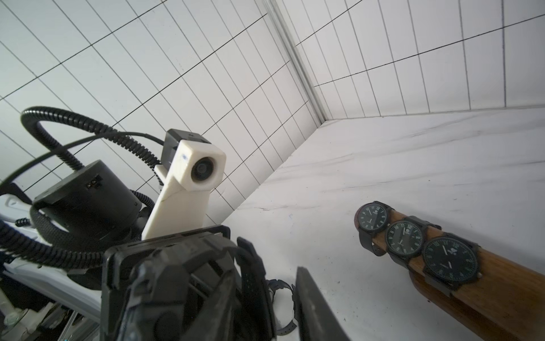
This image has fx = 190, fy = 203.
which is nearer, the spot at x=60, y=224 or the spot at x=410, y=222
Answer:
spot at x=60, y=224
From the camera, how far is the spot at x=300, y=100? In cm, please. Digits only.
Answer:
80.1
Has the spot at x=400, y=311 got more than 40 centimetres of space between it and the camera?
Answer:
no
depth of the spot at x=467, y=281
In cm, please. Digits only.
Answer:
17.5
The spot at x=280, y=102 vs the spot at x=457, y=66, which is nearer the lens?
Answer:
spot at x=457, y=66
